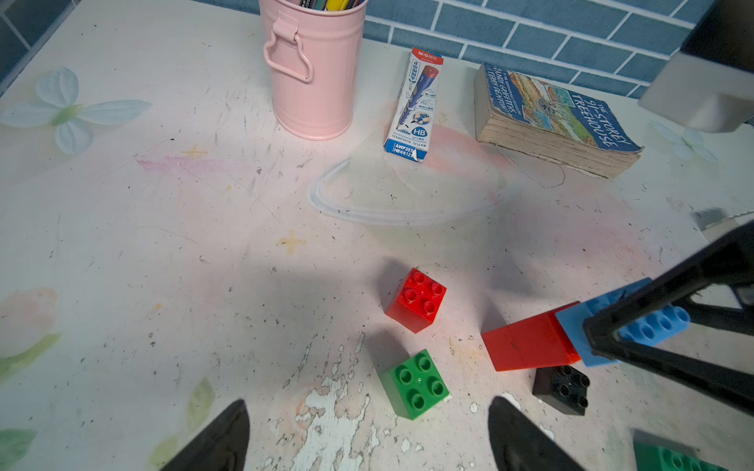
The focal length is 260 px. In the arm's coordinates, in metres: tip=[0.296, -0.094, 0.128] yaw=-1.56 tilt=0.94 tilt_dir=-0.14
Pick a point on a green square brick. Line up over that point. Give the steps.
Green square brick: pixel (414, 386)
Going straight down, the gripper lands at: (335, 396)
Error right in the image ≈ 0.049 m
Error up in the image ≈ 0.005 m
Image right, in the arm's axes = (cos(yaw), sin(yaw)) = (cos(-1.56), sin(-1.56)) = (0.011, -1.000)
Image up, in the arm's axes = (-sin(yaw), cos(yaw)) = (1.000, 0.011)
Move = error right * image right + error up * image up = 0.049 * (0.011, -1.000) + 0.005 * (1.000, 0.011) = (0.006, -0.049) m
Goal = tip + move = (0.296, -0.094) + (0.006, -0.049) = (0.302, -0.143) m
Length of the move = sqrt(0.006^2 + (-0.049)^2) = 0.049 m
Lined up before moving (within 0.02 m)? 0.049 >= 0.02, so no
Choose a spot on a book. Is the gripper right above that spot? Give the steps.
Book: pixel (540, 120)
Going straight down, the gripper lands at: (335, 396)
Error right in the image ≈ 0.238 m
Error up in the image ≈ 0.291 m
Image right, in the arm's axes = (cos(yaw), sin(yaw)) = (cos(-1.56), sin(-1.56)) = (0.011, -1.000)
Image up, in the arm's axes = (-sin(yaw), cos(yaw)) = (1.000, 0.011)
Move = error right * image right + error up * image up = 0.238 * (0.011, -1.000) + 0.291 * (1.000, 0.011) = (0.294, -0.235) m
Goal = tip + move = (0.296, -0.094) + (0.294, -0.235) = (0.590, -0.329) m
Length of the move = sqrt(0.294^2 + (-0.235)^2) = 0.376 m
Lined up (within 0.02 m)? 0.376 >= 0.02, so no
